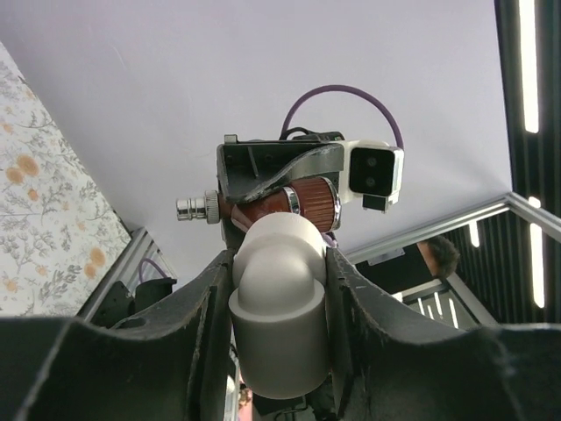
What depth would a depth sensor at the camera report for the spot at pixel <115, 13> (millimetres)?
667 mm
The spot at pixel <19, 268> or the spot at pixel <155, 171>, which one's closer?
The spot at pixel <19, 268>
Which has the lower depth value, the spot at pixel <465, 267> or the spot at pixel <213, 243>?
The spot at pixel <213, 243>
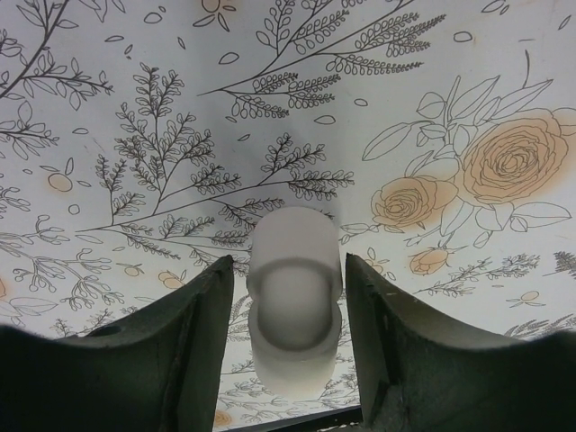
What depth would a depth sensor at the camera report for the spot at pixel <76, 76> (millimetres)?
112 mm
The spot at pixel <434, 229> or the spot at pixel <207, 418>, which one's closer?
The spot at pixel <207, 418>
Which has the lower depth value, the spot at pixel <150, 44> or the spot at pixel <339, 234>?
The spot at pixel <150, 44>
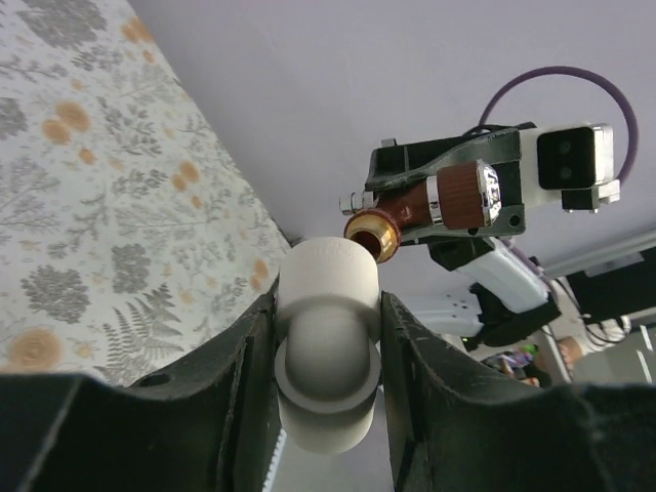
What depth would a depth sensor at the camera report for the spot at pixel <159, 359> (millimetres)?
460 mm
The spot at pixel <275, 25> or the spot at pixel <117, 233>, which one's closer?
The spot at pixel <117, 233>
Which has the lower depth value, the spot at pixel <638, 253> or the spot at pixel <154, 100>?
The spot at pixel <154, 100>
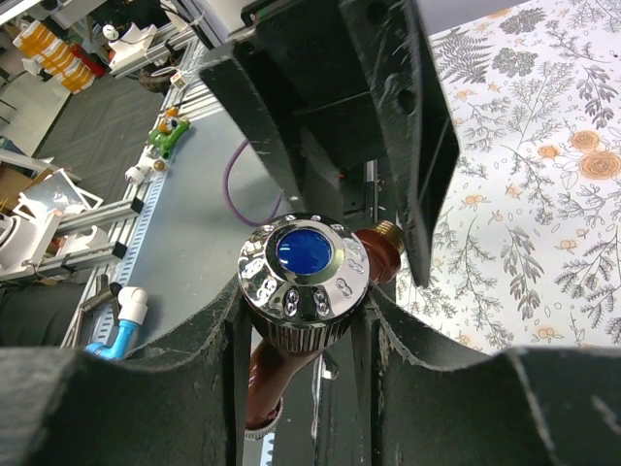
What depth would a depth sensor at the camera report for the spot at pixel <371, 313> (millimetres)?
102 mm
The spot at pixel <80, 112> or the spot at pixel <66, 268>, which one's closer?
The spot at pixel <66, 268>
Which has the lower depth value, the spot at pixel <157, 449> or the spot at pixel <604, 49>?
The spot at pixel <157, 449>
